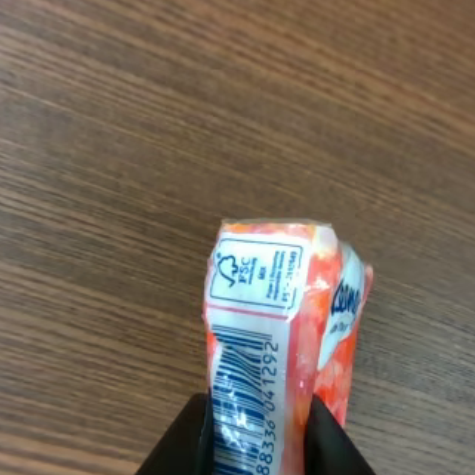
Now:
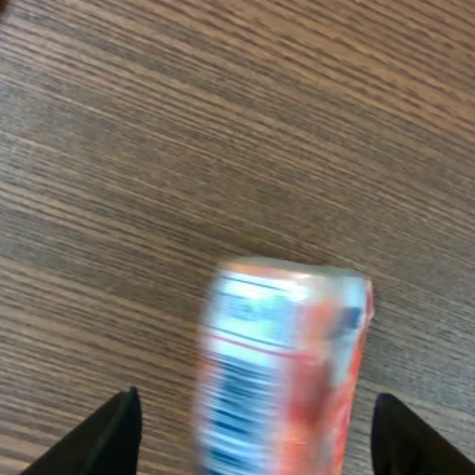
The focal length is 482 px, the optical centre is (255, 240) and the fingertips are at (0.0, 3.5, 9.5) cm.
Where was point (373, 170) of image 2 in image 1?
[325, 160]
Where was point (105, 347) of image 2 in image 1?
[65, 334]
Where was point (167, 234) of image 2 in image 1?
[125, 223]
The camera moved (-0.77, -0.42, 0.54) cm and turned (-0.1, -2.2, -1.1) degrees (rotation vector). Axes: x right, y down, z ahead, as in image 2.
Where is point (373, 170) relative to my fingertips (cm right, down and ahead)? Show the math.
Same point in image 1: (325, 160)
Lens distortion: small
With the camera's turn undone = (325, 160) rotated by (0.1, 2.2, 1.1) degrees = (346, 160)
Disparity in x = 346 − 373 = -27 px
Pixels from centre = 346 − 255 = 91 px
Depth = (focal length × move right − pixels from centre × move ahead) ÷ disparity = (482 × (-0.77) − 91 × 0.54) ÷ (-27) = (-371.14 − 49.14) ÷ (-27) = -420.28 ÷ (-27) = 15.6 cm
Right of the camera = (x − centre x) × depth ÷ focal length = (373 − 255) × 15.6 ÷ 482 = 3.8 cm
Down from the camera = (y − centre y) × depth ÷ focal length = (170 − 240) × 15.6 ÷ 482 = -2.3 cm
Offset = (right, down, depth) − fingertips = (3.8, -2.3, 15.6) − (0.0, 3.5, 9.5) = (3.8, -5.8, 6.1) cm
Between the fingers? no
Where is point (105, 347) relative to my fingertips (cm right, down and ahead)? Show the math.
Same point in image 1: (65, 334)
Lens distortion: small
With the camera's turn undone = (65, 334) rotated by (0.1, 2.2, 1.1) degrees = (84, 328)
Disparity in x = 84 − 105 = -21 px
Pixels from centre = 84 − 255 = -171 px
Depth = (focal length × move right − pixels from centre × move ahead) ÷ disparity = (482 × (-0.77) − (-171) × 0.54) ÷ (-21) = (-371.14 − (-92.34)) ÷ (-21) = -278.8 ÷ (-21) = 13.3 cm
Right of the camera = (x − centre x) × depth ÷ focal length = (105 − 255) × 13.3 ÷ 482 = -4.1 cm
Down from the camera = (y − centre y) × depth ÷ focal length = (347 − 240) × 13.3 ÷ 482 = 3.0 cm
Offset = (right, down, depth) − fingertips = (-4.1, 3.0, 13.3) − (0.0, 3.5, 9.5) = (-4.1, -0.5, 3.8) cm
Between the fingers? no
